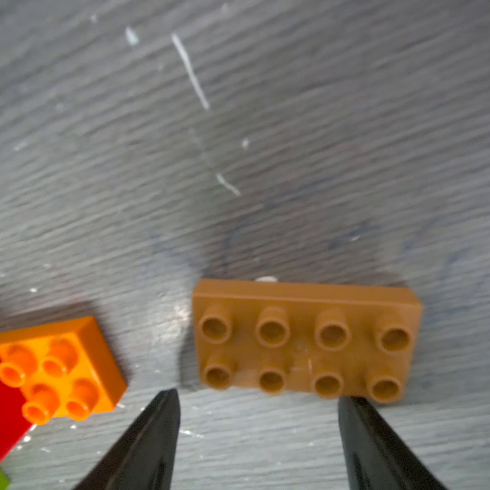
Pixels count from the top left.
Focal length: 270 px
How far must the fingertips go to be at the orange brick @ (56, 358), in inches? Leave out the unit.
2.8

